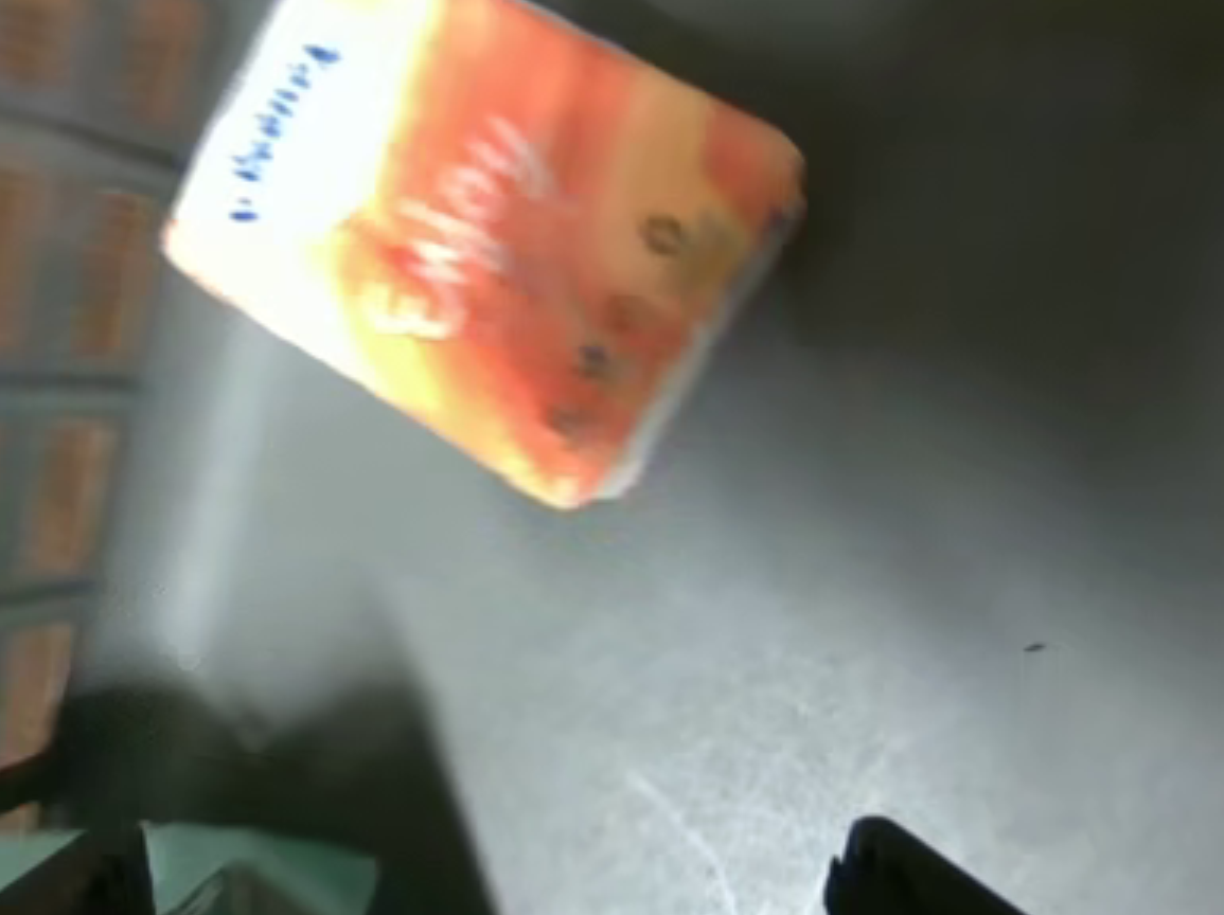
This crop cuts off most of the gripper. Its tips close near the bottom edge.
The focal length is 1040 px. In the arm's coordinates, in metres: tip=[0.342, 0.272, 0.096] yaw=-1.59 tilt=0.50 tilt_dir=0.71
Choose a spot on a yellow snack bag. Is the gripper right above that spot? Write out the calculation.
Yellow snack bag: at (488, 211)
Going straight down, the gripper lands at: (634, 687)
Offset right in the picture ~ -0.013 m
Offset up in the picture ~ 0.069 m
Picture right, in the arm's axes = (cos(yaw), sin(yaw)) = (cos(-1.59), sin(-1.59)) = (-0.019, -1.000)
Picture up, in the arm's axes = (-sin(yaw), cos(yaw)) = (1.000, -0.019)
Move = offset right * picture right + offset up * picture up = -0.013 * (-0.019, -1.000) + 0.069 * (1.000, -0.019) = (0.069, 0.012) m
New position = tip + move = (0.342, 0.272) + (0.069, 0.012) = (0.411, 0.284) m
Length of the move = sqrt(0.069**2 + 0.012**2) = 0.070 m
Lined up (within 0.02 m)? 0.070 >= 0.02, so no
